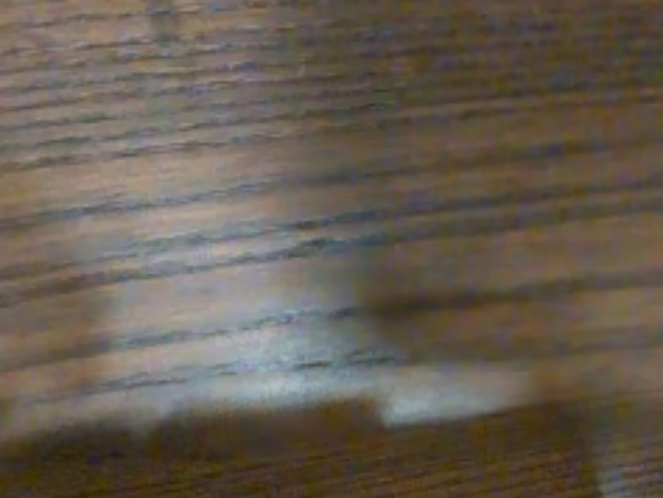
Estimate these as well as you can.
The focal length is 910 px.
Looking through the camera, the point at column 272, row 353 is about 11 cm away.
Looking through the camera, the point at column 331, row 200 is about 11 cm away.
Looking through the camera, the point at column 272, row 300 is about 11 cm away.
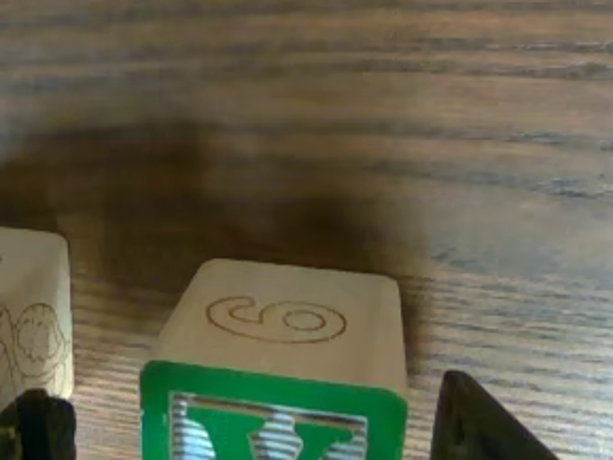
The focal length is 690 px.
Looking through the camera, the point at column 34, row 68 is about 10 cm away.
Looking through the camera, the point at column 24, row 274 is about 10 cm away.
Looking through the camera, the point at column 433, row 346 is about 11 cm away.
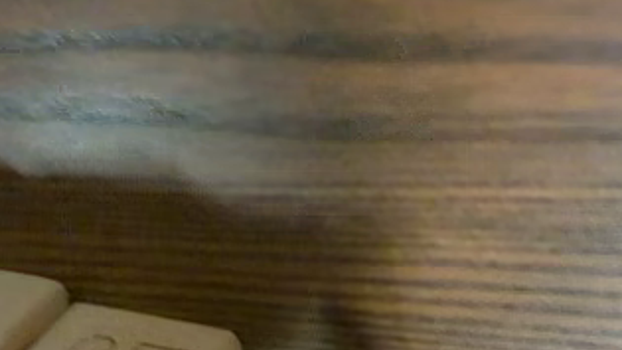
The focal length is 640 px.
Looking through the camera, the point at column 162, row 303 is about 10 cm away.
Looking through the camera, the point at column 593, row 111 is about 7 cm away.
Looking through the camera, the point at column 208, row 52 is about 8 cm away.
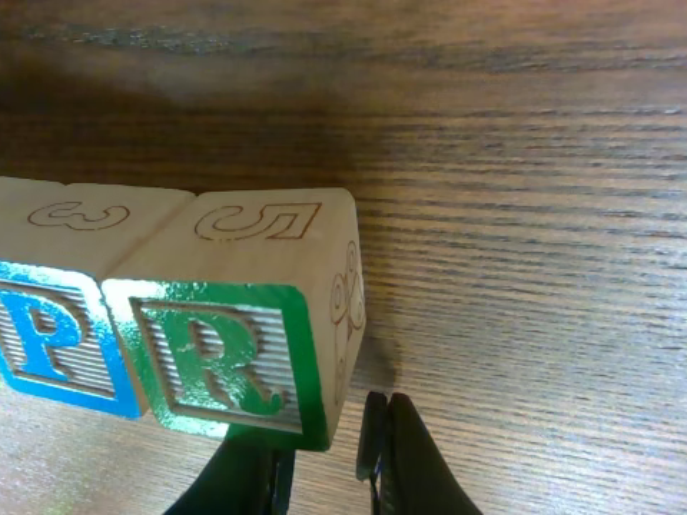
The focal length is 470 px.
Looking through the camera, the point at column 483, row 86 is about 7 cm away.
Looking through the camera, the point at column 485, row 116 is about 7 cm away.
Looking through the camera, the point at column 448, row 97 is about 7 cm away.
